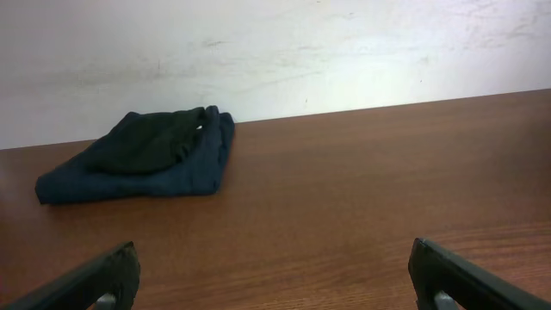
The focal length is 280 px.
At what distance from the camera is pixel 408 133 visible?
524 mm

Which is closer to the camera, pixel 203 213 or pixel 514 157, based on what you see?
pixel 203 213

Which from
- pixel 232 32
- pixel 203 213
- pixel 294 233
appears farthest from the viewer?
pixel 232 32

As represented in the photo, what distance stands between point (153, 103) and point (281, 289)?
478 mm

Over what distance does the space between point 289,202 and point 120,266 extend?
304 mm

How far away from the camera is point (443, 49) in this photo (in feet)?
1.97

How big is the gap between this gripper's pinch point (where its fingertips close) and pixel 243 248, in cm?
23.5

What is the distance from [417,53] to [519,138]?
0.25 metres

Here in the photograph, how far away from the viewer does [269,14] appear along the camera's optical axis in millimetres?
531

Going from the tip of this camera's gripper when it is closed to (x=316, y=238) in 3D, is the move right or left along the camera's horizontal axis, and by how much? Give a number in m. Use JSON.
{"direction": "right", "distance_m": 0.047}

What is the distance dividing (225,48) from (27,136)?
18.29 inches

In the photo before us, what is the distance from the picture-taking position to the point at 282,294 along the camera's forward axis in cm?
26.5

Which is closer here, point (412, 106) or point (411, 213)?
point (411, 213)

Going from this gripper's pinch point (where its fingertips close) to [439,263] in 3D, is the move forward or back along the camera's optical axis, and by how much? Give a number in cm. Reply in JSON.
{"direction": "back", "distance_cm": 1.7}

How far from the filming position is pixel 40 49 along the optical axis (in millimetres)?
518

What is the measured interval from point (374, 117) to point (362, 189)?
0.26 meters

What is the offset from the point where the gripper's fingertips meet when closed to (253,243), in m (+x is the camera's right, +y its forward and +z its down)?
(-0.026, 0.228, 0.068)

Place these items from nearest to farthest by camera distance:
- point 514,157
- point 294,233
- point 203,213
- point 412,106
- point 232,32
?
point 294,233
point 203,213
point 514,157
point 232,32
point 412,106

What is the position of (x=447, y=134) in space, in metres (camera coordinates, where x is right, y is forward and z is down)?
(0.315, 0.513, -0.039)

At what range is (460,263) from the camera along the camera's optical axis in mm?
73

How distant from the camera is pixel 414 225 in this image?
32.8 centimetres

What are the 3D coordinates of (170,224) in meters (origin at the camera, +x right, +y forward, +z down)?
(-0.136, 0.358, 0.088)

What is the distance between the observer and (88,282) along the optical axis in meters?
0.07

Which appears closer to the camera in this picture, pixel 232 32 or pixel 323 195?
pixel 323 195

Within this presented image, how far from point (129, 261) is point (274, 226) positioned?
263mm

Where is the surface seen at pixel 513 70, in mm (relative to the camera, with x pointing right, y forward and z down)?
(550, 642, -198)

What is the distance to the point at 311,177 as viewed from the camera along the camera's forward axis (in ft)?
1.40
